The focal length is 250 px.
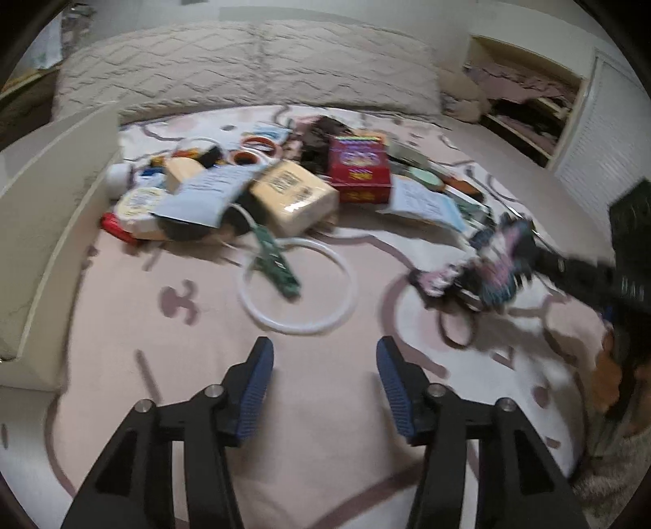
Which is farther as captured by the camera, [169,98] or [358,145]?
[169,98]

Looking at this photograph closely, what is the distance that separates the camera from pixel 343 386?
129 mm

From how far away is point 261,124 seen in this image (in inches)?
14.10

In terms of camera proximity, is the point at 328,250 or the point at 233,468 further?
the point at 328,250

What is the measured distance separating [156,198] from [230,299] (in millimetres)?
119

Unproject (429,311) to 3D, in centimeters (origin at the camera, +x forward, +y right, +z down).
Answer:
(17.1, 7.8, 2.4)

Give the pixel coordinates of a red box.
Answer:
(358, 168)

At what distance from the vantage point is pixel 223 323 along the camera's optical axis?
0.477 ft

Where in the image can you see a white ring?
(353,285)

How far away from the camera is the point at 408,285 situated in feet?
0.605

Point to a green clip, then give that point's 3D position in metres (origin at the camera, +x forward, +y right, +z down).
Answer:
(275,261), at (0.162, -0.031, -0.012)

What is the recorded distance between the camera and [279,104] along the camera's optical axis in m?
0.544

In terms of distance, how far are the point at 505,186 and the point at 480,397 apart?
53.7 cm

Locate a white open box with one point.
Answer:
(49, 227)

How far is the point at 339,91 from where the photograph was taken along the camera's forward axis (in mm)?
578

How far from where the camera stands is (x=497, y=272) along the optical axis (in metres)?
0.137

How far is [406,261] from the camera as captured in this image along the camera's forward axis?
7.93 inches

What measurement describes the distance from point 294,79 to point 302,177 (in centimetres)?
59.1

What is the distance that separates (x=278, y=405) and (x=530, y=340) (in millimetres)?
214

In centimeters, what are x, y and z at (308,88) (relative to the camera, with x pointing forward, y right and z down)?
(55.6, -4.1, -53.7)

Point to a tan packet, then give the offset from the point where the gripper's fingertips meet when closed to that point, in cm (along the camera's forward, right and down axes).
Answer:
[292, 195], offset (6.1, -2.4, -10.1)

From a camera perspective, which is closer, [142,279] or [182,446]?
[182,446]
